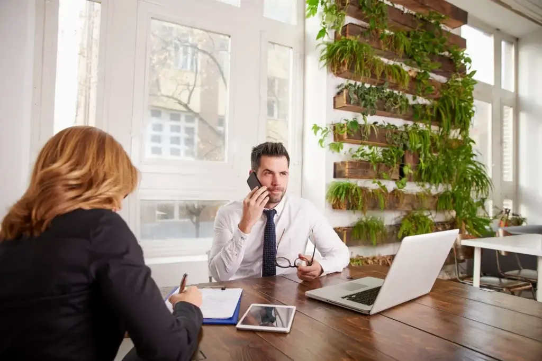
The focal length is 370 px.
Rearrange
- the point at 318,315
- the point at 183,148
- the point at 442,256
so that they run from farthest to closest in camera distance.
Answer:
the point at 183,148 → the point at 442,256 → the point at 318,315

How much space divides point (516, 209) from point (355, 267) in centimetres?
392

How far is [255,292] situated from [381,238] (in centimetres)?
200

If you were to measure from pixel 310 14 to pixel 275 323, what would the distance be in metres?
2.57

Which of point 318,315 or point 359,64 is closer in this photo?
point 318,315

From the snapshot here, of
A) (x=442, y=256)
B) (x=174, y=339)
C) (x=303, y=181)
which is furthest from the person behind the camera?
(x=303, y=181)

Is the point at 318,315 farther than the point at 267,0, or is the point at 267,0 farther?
the point at 267,0

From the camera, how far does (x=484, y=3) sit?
12.9 ft

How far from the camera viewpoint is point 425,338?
965 mm

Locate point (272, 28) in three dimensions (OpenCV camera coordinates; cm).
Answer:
(1, -121, 294)

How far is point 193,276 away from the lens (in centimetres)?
247

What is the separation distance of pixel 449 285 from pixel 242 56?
209 cm

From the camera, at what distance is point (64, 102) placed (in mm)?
2232

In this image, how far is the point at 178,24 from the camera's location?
2576 millimetres

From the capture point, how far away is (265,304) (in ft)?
3.96

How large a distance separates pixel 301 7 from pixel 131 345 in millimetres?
2855

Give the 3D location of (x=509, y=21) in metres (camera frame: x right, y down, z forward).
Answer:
(2.84, -1.89, 4.38)

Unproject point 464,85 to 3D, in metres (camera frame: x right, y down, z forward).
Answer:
(1.94, -0.95, 3.69)

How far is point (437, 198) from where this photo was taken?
11.5ft

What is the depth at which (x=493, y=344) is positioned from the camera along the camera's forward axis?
93 cm

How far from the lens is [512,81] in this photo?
4.77 metres

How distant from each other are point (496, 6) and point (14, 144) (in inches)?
183

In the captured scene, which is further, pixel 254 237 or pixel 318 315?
pixel 254 237
